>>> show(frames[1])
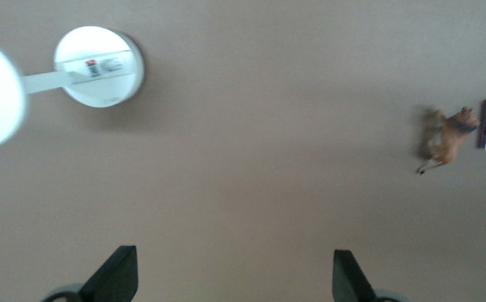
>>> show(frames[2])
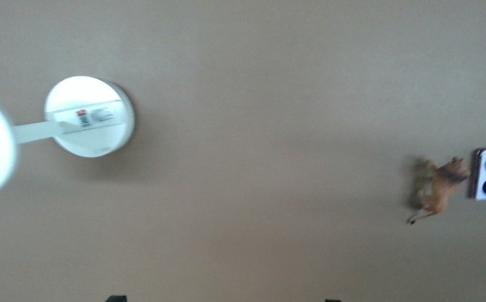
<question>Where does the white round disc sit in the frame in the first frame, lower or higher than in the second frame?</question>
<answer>Higher.</answer>
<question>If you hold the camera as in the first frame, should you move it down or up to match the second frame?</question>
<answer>Up.</answer>
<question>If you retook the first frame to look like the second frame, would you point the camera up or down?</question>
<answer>Up.</answer>
